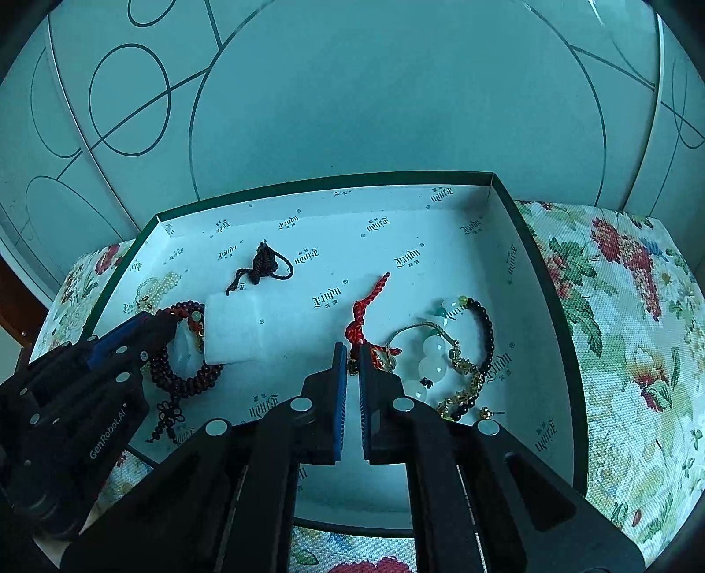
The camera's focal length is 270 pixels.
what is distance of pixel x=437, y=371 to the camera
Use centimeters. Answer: 12.3 centimeters
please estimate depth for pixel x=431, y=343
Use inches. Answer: 5.2 inches
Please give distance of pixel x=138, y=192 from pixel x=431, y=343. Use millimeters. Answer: 397 millimeters
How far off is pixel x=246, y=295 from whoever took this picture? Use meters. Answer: 0.176 meters
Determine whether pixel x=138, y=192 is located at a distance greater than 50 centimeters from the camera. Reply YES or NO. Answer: NO
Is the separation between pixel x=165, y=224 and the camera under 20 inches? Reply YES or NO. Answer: YES
